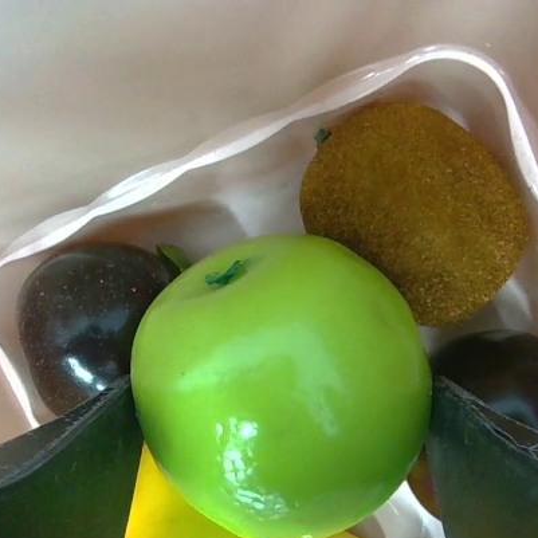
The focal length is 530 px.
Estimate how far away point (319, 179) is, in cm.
14.8
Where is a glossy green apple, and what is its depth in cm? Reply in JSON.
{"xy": [281, 372], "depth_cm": 10.9}
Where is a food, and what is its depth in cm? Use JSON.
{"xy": [403, 187], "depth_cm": 13.6}
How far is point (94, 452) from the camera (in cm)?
10.7
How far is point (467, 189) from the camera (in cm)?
13.7
